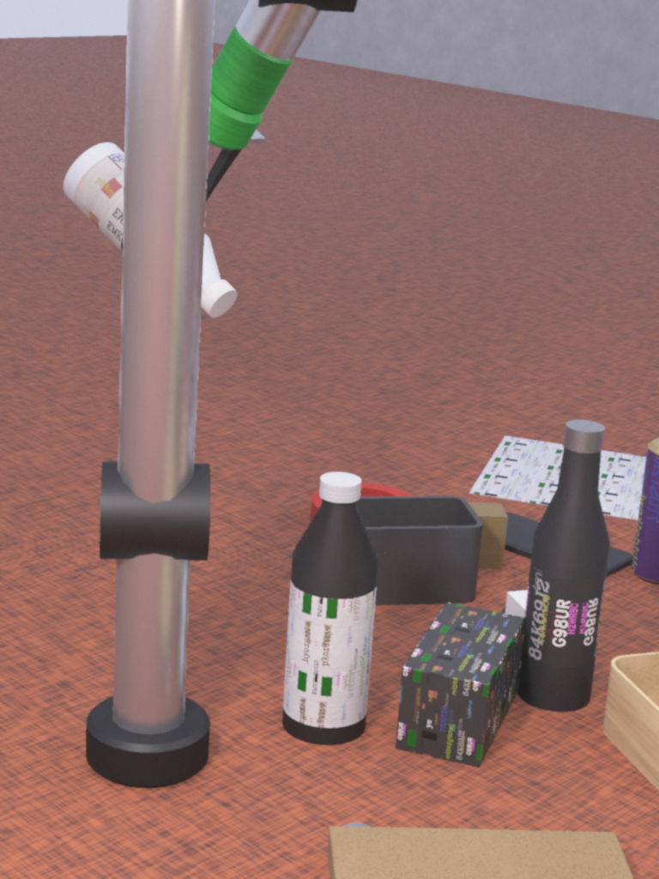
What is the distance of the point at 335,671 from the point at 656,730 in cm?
24.0

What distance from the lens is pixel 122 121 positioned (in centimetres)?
414.5

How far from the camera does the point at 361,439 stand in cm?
191.6

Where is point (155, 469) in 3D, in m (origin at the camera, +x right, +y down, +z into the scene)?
(-0.116, 0.020, 1.096)

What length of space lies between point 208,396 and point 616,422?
507mm

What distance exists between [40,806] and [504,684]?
1.194ft

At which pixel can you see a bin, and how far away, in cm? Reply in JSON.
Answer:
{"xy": [423, 550], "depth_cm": 147.3}

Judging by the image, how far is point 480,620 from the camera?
130.2cm

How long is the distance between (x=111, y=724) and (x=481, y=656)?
0.28 meters

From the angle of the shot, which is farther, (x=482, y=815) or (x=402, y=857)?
(x=482, y=815)

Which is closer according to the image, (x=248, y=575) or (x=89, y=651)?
(x=89, y=651)

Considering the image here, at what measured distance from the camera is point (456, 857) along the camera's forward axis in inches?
41.89

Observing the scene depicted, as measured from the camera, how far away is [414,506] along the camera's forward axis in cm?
153.9

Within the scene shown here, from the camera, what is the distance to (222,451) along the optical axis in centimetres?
184.6

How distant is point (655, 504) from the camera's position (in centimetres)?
154.2

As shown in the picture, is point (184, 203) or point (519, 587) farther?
point (519, 587)

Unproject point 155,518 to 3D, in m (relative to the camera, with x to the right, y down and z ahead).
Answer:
(-0.117, 0.053, 1.107)

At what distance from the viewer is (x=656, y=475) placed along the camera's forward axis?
153.5 centimetres
